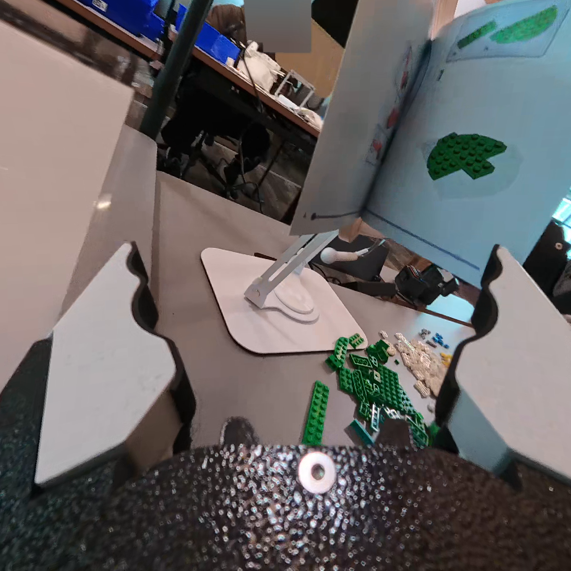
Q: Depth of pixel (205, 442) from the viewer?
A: That's 0.225 meters.
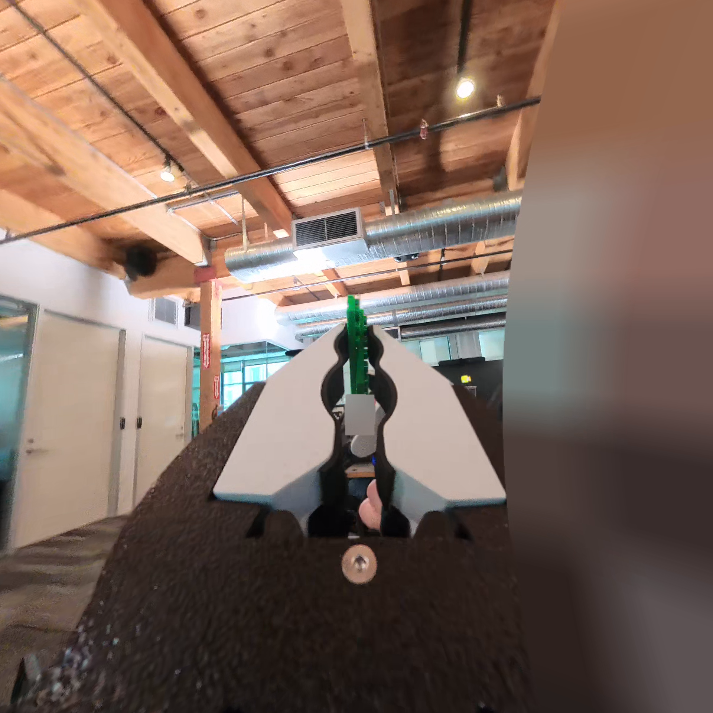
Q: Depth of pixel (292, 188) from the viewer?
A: That's 3.234 meters.
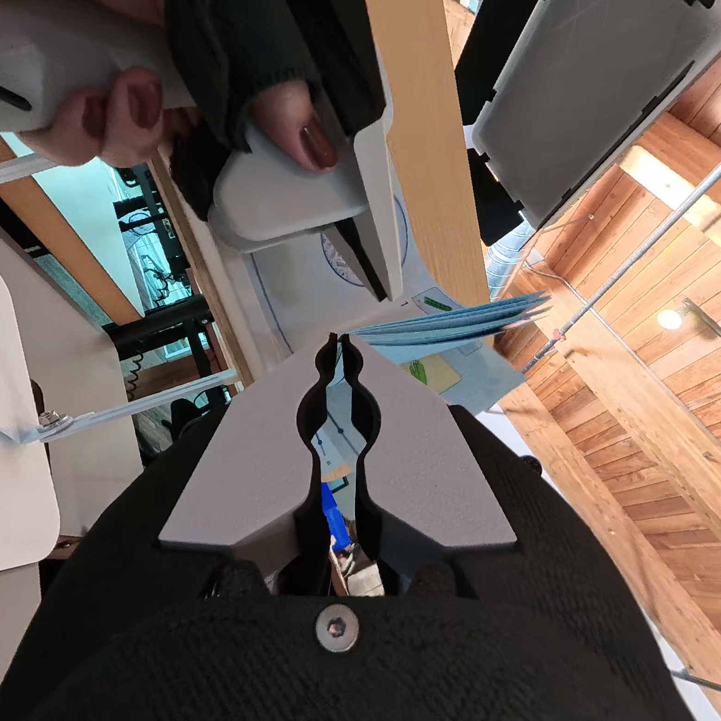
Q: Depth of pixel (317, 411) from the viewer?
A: That's 0.103 meters.
